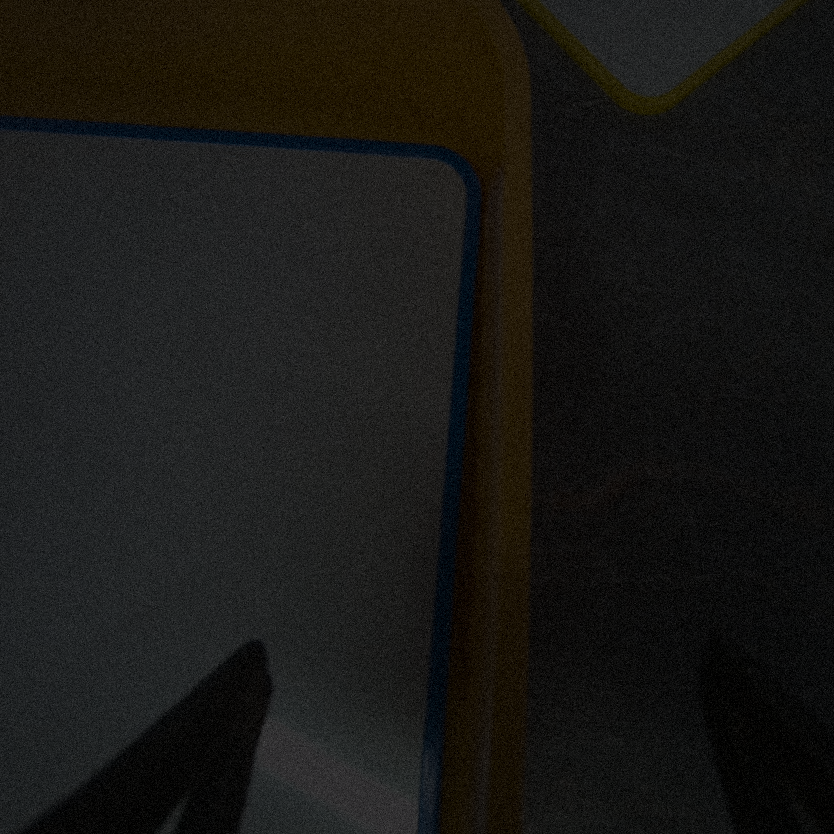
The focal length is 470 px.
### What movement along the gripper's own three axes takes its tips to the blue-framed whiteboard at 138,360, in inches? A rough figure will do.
Move 5 in left, 1 in up and 4 in forward.

